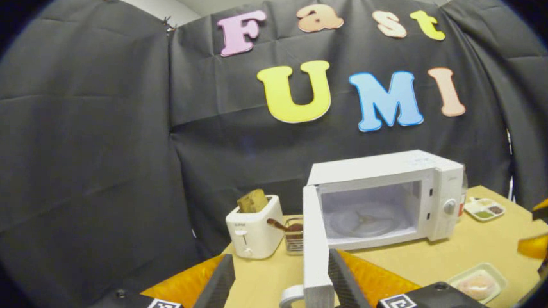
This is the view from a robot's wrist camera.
I'd like the distance from the camera to the spot at 354,136. Report lengths in centimetres. Digits only.

89.2

I'd like the distance from the camera to the spot at 319,18. Report lengths in centimetres. Digits only.

91.0

I'd like the distance from the camera to the spot at 109,240. Report lengths in centimetres. Digits only.

54.0

